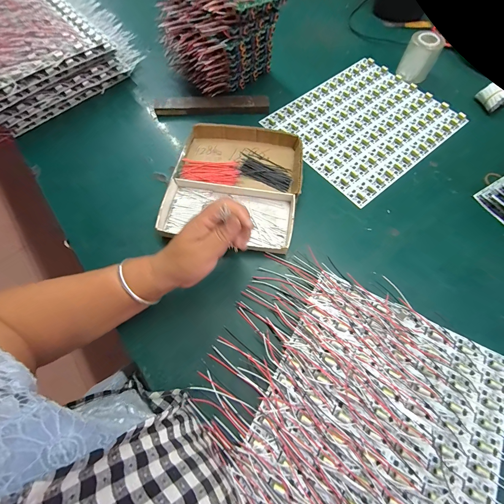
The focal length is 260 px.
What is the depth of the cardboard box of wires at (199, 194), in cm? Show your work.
Opposite edges: (171, 176), (299, 195)
True size ~ 20.2 cm
Size in the image = sqrt((299 - 171)**2 + (195 - 176)**2) = 129 px
Depth = focal length * true size / size in the image = 260 * 20.2 / 129 = 40.7 cm
